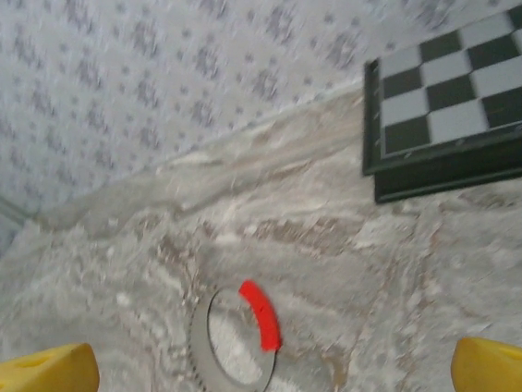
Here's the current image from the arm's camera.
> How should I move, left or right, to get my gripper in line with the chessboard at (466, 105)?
right
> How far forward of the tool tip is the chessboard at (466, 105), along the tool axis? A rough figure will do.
about 24 centimetres
